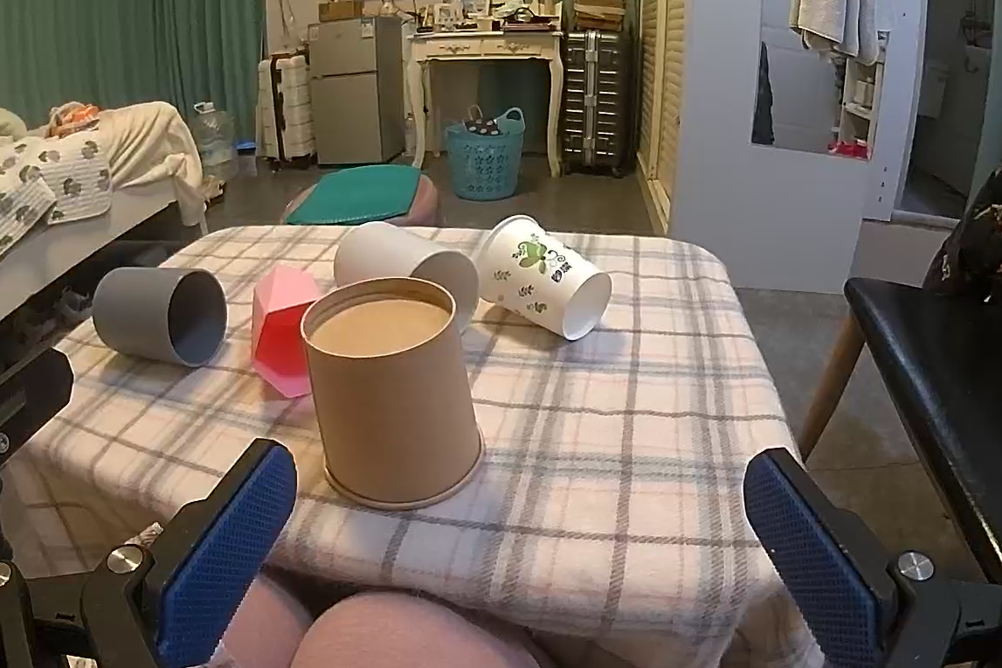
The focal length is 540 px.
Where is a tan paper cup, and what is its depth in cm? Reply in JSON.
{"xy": [394, 393], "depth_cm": 22.0}
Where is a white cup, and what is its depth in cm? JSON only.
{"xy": [402, 263], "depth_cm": 34.7}
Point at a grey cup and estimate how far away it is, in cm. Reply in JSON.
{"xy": [162, 315], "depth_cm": 30.8}
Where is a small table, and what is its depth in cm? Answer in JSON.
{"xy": [611, 403], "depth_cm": 31.9}
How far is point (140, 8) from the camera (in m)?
2.576
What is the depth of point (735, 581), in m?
0.203
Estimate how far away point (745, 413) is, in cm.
30.3
